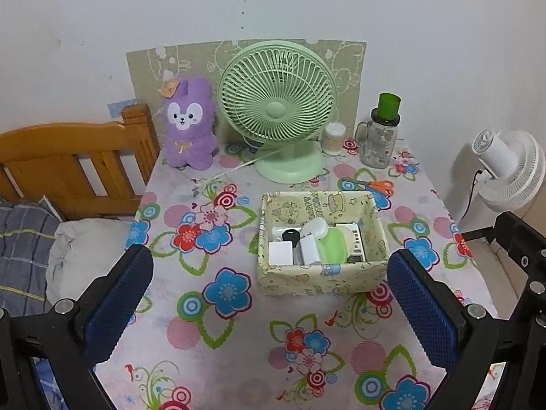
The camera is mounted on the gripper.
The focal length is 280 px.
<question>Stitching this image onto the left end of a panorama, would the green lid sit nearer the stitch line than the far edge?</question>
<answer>yes</answer>
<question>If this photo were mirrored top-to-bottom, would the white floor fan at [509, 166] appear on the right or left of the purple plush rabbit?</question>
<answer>right</answer>
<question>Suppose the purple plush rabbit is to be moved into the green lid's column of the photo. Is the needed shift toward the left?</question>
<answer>no</answer>
